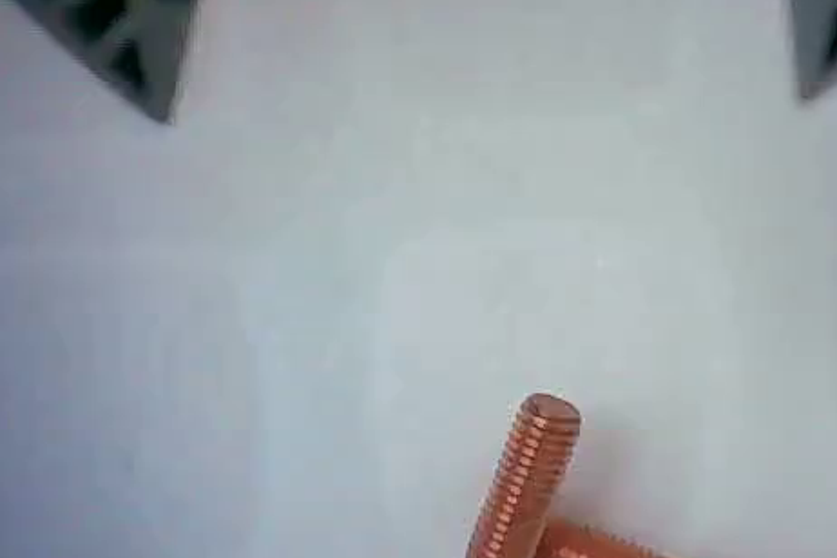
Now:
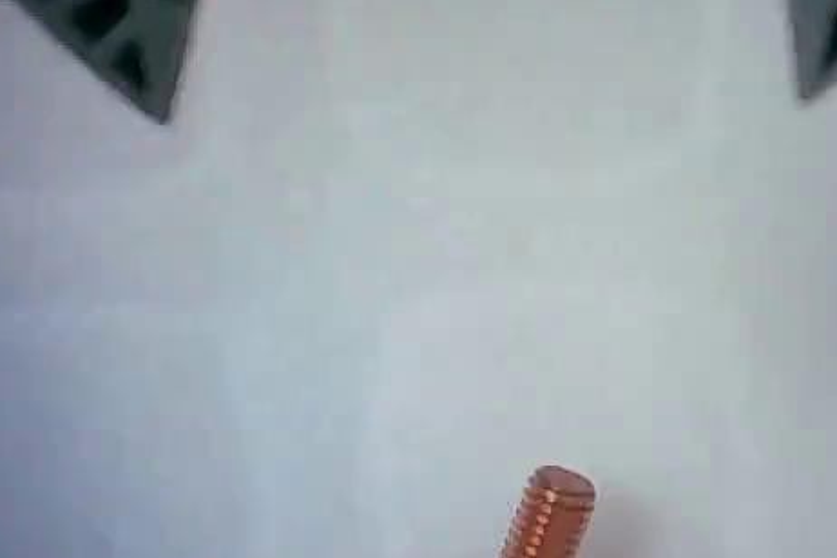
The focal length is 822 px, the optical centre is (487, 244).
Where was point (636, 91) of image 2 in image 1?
[630, 134]
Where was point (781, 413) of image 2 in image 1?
[769, 435]
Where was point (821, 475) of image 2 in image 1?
[808, 495]
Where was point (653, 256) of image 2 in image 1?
[646, 286]
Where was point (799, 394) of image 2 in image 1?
[785, 417]
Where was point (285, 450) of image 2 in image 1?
[300, 469]
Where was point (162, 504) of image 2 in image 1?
[182, 521]
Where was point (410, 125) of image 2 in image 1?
[421, 165]
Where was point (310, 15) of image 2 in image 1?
[331, 65]
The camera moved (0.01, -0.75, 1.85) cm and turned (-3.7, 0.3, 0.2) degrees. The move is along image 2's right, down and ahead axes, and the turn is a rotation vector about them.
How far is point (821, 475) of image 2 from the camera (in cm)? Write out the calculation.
Same point in image 1: (808, 495)
Lens distortion: small
Without the rotation = (808, 495) rotated by (3.7, -0.3, -0.2) degrees = (798, 436)
Disparity in y = 436 - 475 = -39 px
Pixels from centre = 436 - 244 = 192 px
Depth = (focal length * move down - pixels from centre * move ahead) / disparity = (822 * (-0.75) - 192 * 1.85) / (-39) = (-616.5 - 355.2) / (-39) = -971.7 / (-39) = 24.9 cm
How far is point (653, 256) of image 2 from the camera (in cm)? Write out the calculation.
Same point in image 1: (646, 286)
Lens distortion: small
Without the rotation = (646, 286) rotated by (3.7, -0.3, -0.2) degrees = (641, 232)
Disparity in y = 232 - 256 = -24 px
Pixels from centre = 232 - 244 = -12 px
Depth = (focal length * move down - pixels from centre * move ahead) / disparity = (822 * (-0.75) - (-12) * 1.85) / (-24) = (-616.5 - (-22.2)) / (-24) = -594.3 / (-24) = 24.8 cm
